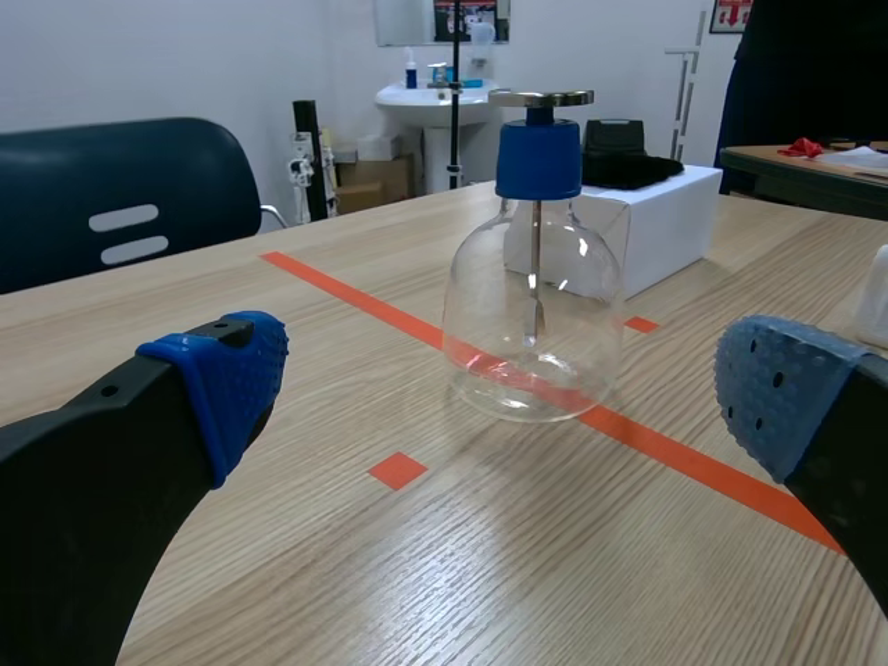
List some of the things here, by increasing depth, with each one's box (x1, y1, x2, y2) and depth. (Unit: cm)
clear glass bottle: [443, 148, 623, 422]; 24.3 cm
cardboard box: [504, 165, 722, 298]; 40.7 cm
black fuzzy object: [583, 154, 684, 190]; 41.3 cm
white box: [574, 165, 722, 298]; 42.0 cm
dark blue chair: [0, 118, 286, 294]; 78.9 cm
white sink: [376, 80, 497, 128]; 217.8 cm
cardboard box: [337, 182, 386, 215]; 243.2 cm
white box: [357, 135, 401, 161]; 254.4 cm
white plastic container: [469, 21, 495, 67]; 255.7 cm
cardboard box: [339, 154, 415, 204]; 263.5 cm

